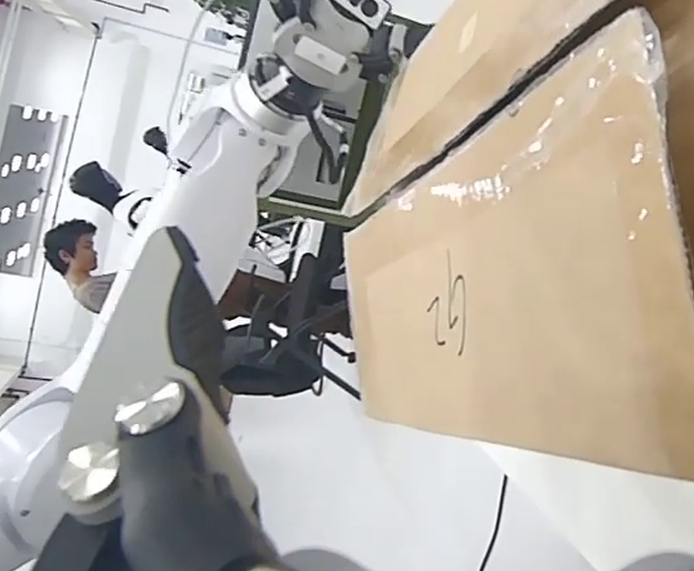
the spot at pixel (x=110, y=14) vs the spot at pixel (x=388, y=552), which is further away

The spot at pixel (x=110, y=14).

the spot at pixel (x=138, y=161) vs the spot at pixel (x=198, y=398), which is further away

The spot at pixel (x=138, y=161).

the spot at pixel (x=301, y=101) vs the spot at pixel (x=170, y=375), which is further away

The spot at pixel (x=301, y=101).

